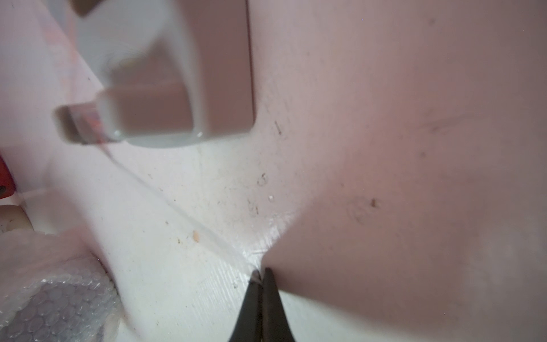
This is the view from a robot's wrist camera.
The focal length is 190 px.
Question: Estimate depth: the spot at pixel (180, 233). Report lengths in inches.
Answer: 5.0

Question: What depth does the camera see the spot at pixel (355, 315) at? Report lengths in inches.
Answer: 3.2

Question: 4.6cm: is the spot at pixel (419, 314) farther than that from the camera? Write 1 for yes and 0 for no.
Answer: 1

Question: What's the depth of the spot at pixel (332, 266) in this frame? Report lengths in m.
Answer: 0.081

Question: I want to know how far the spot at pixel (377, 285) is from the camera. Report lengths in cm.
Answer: 7.4

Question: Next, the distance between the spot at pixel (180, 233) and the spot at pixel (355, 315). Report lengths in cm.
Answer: 10.7

